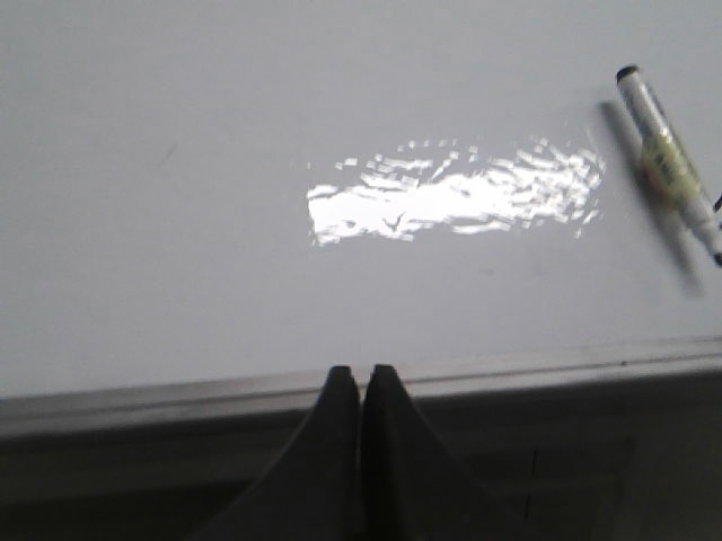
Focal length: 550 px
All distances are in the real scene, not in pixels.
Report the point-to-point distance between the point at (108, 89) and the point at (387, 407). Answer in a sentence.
The real-world distance between the point at (108, 89) and the point at (387, 407) is approximately 0.278 metres.
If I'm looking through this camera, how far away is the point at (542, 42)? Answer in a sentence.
From the viewpoint of this photo, the point at (542, 42) is 0.349 metres away.
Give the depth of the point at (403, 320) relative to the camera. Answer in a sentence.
Relative to the camera, the point at (403, 320) sits at a depth of 0.276 metres.
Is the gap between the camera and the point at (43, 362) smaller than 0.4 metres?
yes
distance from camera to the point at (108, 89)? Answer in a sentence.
As far as I can tell, the point at (108, 89) is 0.304 metres from the camera.
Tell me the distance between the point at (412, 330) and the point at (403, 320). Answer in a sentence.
A string stretched from the point at (412, 330) to the point at (403, 320) would measure 0.007 metres.
